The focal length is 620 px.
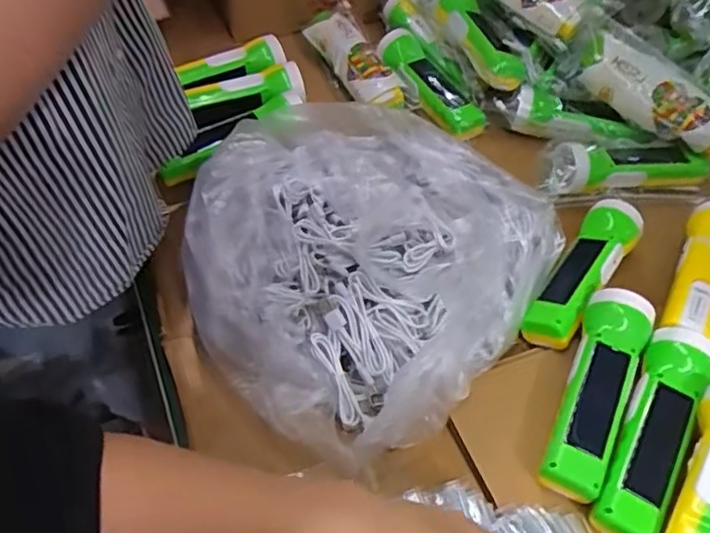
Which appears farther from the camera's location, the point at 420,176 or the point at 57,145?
the point at 420,176

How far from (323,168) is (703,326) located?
0.35 meters

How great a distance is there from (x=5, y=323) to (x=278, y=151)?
0.856ft

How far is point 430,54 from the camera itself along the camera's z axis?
77.8 centimetres

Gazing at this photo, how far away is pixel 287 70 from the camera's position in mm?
719

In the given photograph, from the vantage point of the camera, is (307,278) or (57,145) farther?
(307,278)

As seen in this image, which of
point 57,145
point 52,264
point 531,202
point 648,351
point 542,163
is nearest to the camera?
point 57,145

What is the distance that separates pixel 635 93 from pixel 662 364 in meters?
0.34

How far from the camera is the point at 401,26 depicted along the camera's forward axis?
0.80m

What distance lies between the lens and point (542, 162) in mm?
666

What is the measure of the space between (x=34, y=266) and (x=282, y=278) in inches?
6.92

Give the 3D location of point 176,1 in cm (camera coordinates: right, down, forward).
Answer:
(-32.1, -47.8, 113.0)

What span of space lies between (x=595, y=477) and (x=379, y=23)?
2.336ft

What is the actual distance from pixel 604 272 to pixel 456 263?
5.89 inches

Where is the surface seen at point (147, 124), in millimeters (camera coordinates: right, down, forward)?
(-185, -127, 560)

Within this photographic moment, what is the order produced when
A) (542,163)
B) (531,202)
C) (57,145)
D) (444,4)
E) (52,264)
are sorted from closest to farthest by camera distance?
1. (57,145)
2. (52,264)
3. (531,202)
4. (542,163)
5. (444,4)

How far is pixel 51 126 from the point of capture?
0.39 meters

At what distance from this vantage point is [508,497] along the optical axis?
45.0 centimetres

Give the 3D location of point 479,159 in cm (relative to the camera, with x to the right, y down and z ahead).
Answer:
(11.7, -10.0, 58.7)

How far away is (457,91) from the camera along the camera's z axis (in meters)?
0.75

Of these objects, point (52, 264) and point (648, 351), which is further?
point (648, 351)

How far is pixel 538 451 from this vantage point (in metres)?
0.47

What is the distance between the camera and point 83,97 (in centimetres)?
38.8
